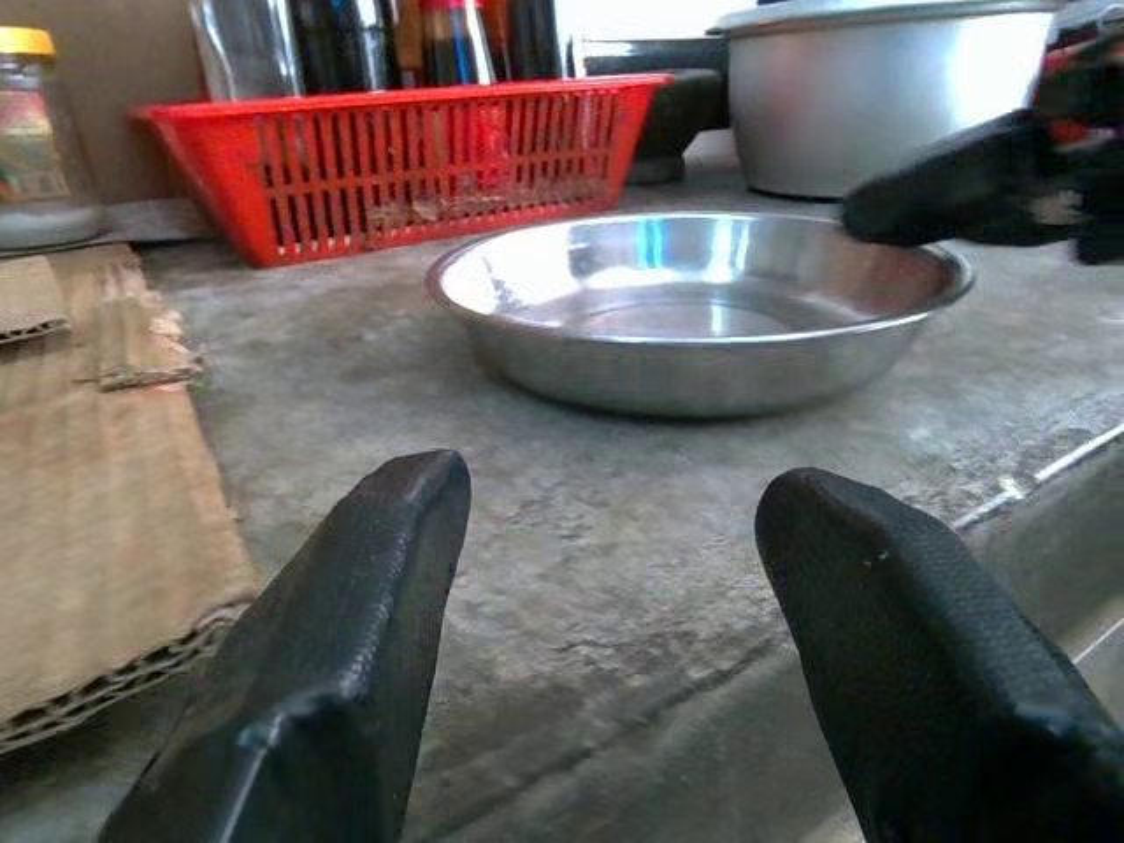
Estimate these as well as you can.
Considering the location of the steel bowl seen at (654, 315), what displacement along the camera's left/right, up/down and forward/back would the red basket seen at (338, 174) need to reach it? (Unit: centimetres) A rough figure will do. right: 15 cm, down: 9 cm, back: 11 cm
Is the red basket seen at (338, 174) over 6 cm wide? yes
